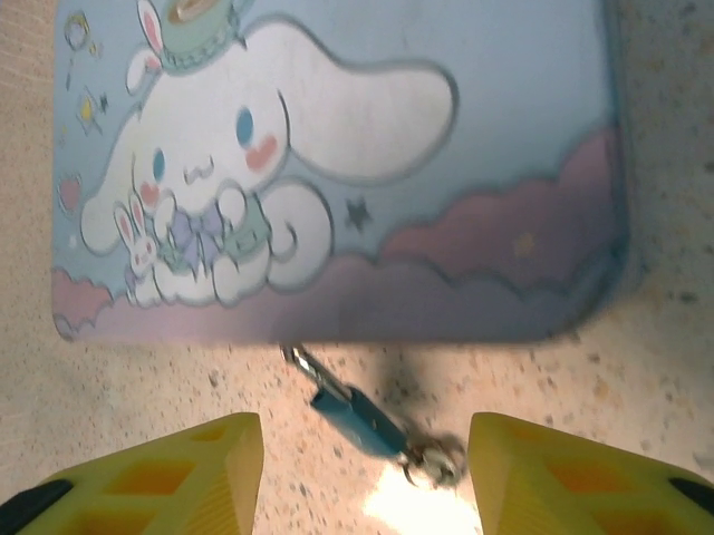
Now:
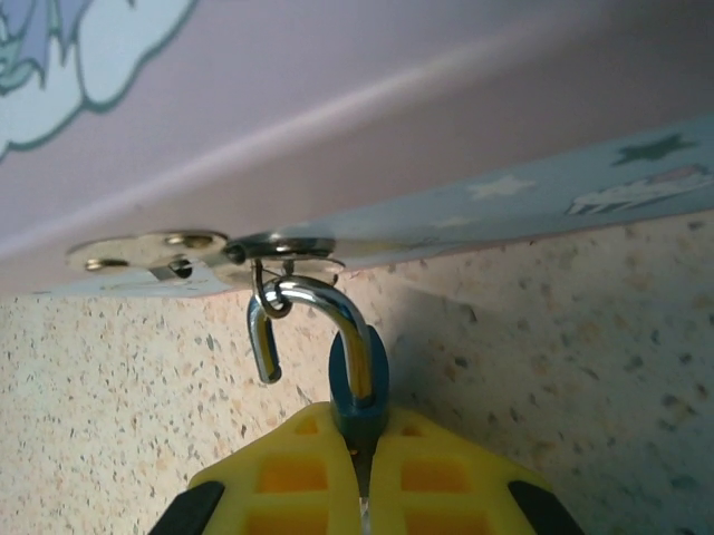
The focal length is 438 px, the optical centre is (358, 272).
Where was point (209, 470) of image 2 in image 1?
on the gripper
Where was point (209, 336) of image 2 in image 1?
[301, 485]
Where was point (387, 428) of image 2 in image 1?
on the gripper
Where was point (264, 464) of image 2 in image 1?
on the gripper
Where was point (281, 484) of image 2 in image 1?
on the gripper
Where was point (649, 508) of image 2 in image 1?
out of view
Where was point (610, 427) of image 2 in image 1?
out of view
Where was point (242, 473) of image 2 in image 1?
on the gripper
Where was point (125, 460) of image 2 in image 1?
out of view
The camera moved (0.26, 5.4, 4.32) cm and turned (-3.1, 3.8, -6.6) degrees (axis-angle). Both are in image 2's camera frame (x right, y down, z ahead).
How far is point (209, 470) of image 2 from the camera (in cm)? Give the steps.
Same point in image 1: it moves with the camera, so can't triangulate
Estimated depth ≈ 6.7 cm
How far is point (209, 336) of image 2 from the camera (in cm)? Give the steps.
Same point in image 1: (301, 485)
Lens distortion: small
With the camera's turn undone = (301, 485) rotated by (3.1, -3.8, 6.6) degrees = (250, 449)
Disparity in y = 449 - 336 = 113 px
Pixels from centre = 449 - 272 = 177 px
Depth = (focal length · move down - pixels from centre · move ahead) / disparity = (438 · 5.4 - 177 · 4.32) / 113 = (2365.2 - 764.64) / 113 = 1600.56 / 113 = 14.2 cm
